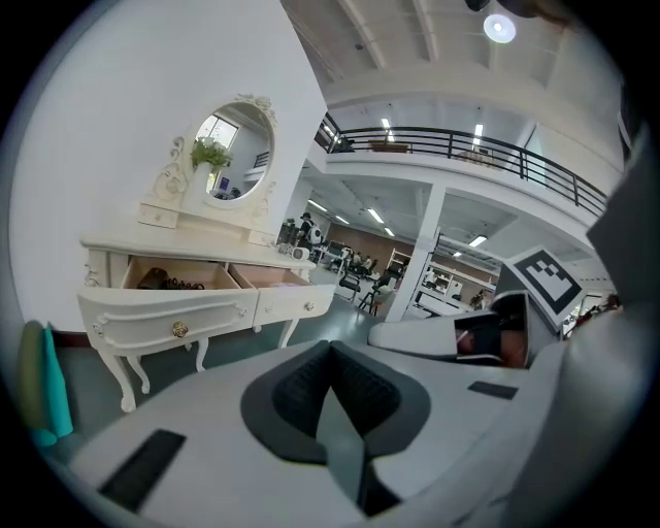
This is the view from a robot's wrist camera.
Pixel (401, 152) sits 2.59 m from the camera.
In this photo, of pixel (373, 375) and pixel (392, 348), the more distant one is pixel (392, 348).
Measured from the camera, the farther of pixel (332, 182) and pixel (358, 157) is pixel (332, 182).
The range offset of pixel (286, 184) beyond pixel (363, 375) is 0.95 m.
The Euclidean distance from pixel (363, 375) to pixel (286, 184) measures 1.17 m.
